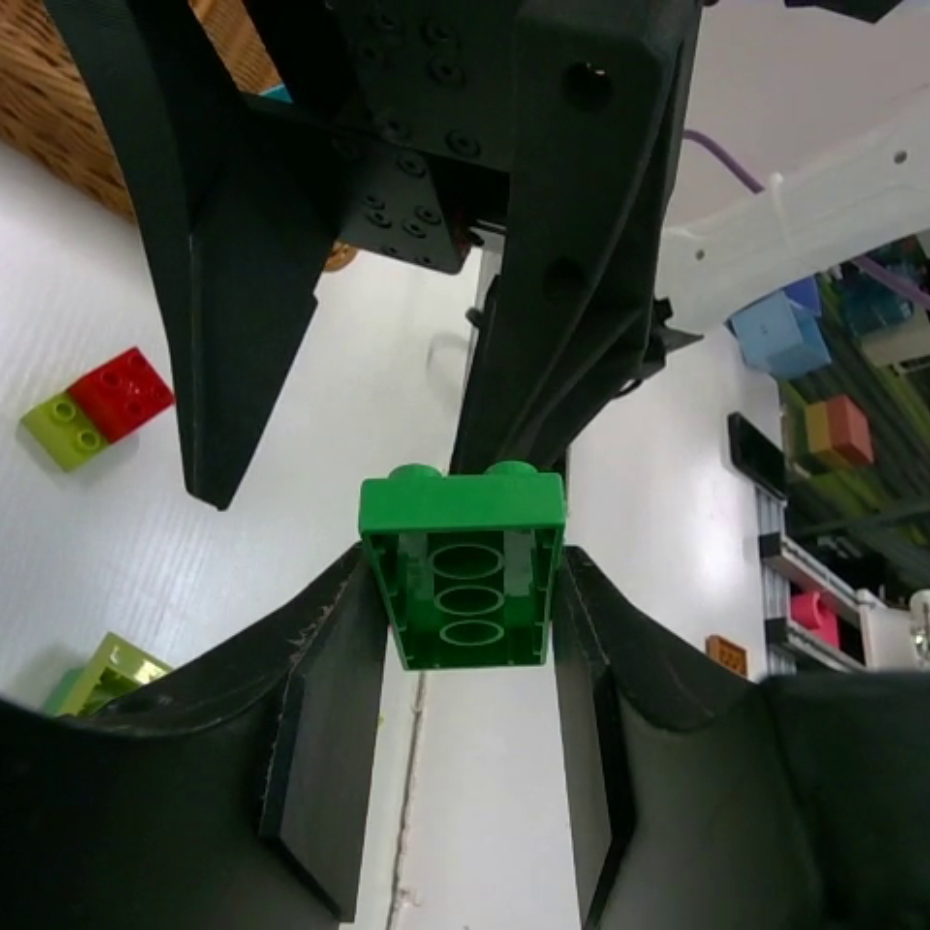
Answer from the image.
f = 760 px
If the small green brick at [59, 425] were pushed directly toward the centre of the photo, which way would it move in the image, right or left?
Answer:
right
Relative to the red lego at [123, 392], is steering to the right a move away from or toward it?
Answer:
away from
